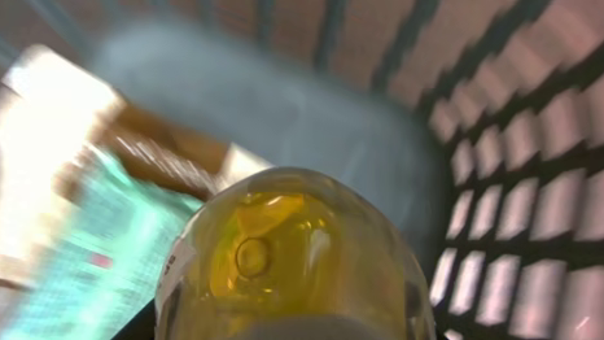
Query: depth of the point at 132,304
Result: 192 mm or so.
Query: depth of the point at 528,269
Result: 163 mm or so.
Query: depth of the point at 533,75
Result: 172 mm or so.
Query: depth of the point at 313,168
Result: 251 mm or so.
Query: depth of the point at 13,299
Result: 192 mm or so.
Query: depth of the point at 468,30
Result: 176 mm or so.
